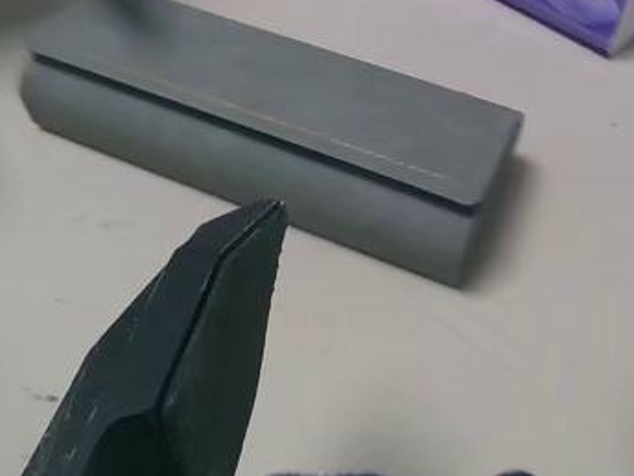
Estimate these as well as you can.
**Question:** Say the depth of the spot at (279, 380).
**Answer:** It's roughly 19.5 centimeters from the lens.

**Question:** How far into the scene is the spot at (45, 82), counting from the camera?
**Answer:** The camera is 23.7 centimeters from the spot at (45, 82).

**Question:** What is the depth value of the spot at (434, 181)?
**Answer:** It's about 19.7 centimeters away.

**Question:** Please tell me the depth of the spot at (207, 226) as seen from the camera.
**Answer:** Somewhere near 11.2 centimeters.

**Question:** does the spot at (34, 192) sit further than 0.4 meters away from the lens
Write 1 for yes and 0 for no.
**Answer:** 0

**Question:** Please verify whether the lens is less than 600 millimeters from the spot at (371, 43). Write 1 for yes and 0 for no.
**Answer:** 1

